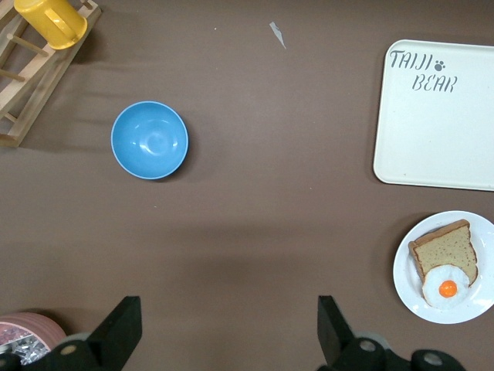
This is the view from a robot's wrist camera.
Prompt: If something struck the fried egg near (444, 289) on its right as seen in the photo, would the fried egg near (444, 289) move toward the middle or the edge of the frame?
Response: the middle

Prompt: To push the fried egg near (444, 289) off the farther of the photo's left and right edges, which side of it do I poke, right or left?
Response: right

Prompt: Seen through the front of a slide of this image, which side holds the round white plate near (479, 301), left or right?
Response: right

